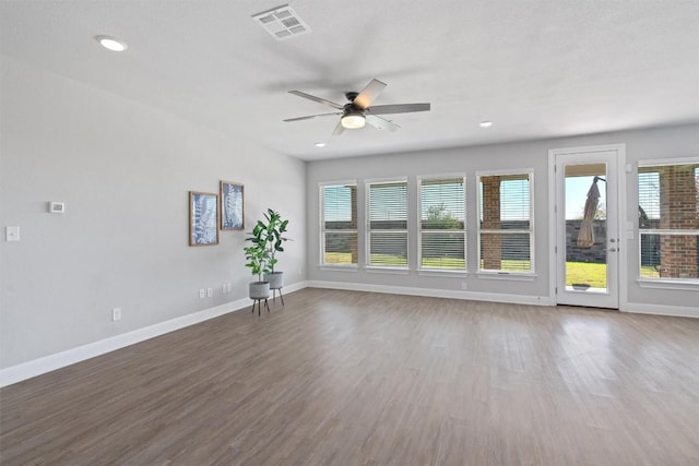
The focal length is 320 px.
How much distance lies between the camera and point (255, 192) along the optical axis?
18.6 feet

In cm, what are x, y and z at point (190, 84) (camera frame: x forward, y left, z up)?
(331, 166, 155)

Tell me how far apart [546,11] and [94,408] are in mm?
4369

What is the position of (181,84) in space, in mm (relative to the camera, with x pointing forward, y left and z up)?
(3314, 1748, 1549)

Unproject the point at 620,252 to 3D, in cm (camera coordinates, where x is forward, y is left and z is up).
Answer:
(504, -430, -31)

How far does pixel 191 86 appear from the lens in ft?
11.0

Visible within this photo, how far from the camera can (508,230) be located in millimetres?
5691

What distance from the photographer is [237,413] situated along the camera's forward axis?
2.33 m

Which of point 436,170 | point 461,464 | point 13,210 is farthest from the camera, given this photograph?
point 436,170

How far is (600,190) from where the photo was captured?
17.0 feet

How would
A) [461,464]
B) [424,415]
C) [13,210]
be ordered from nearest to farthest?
[461,464] → [424,415] → [13,210]

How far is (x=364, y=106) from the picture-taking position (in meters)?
3.15

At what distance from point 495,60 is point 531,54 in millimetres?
281

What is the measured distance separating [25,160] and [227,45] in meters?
2.15

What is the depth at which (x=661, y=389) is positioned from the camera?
2.63 m

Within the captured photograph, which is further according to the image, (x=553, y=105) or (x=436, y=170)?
(x=436, y=170)

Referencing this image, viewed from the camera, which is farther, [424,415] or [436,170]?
[436,170]

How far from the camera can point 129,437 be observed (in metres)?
2.07

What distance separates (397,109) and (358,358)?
8.35 ft

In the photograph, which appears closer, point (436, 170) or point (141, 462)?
point (141, 462)

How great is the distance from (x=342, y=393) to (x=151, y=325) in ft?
9.07

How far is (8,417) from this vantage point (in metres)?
2.29

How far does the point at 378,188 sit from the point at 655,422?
17.3 ft
